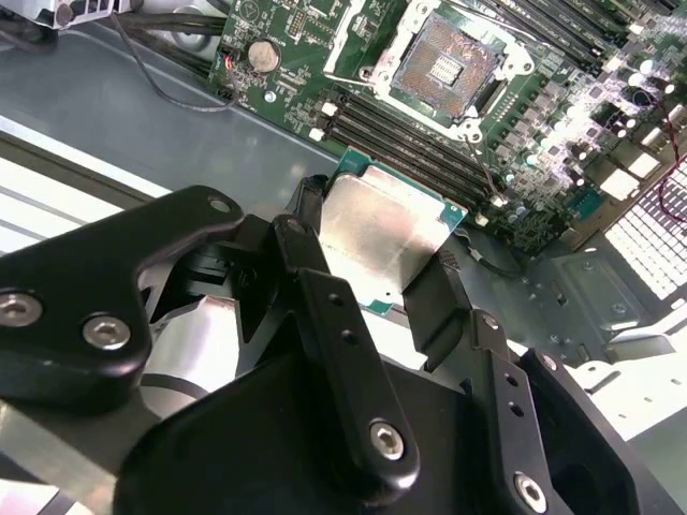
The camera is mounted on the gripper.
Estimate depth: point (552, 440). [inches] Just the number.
4.0
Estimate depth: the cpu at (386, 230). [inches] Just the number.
5.9
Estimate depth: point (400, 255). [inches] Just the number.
6.1
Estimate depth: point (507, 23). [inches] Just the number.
10.6
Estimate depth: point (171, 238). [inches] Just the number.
3.5
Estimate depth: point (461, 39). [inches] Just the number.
10.8
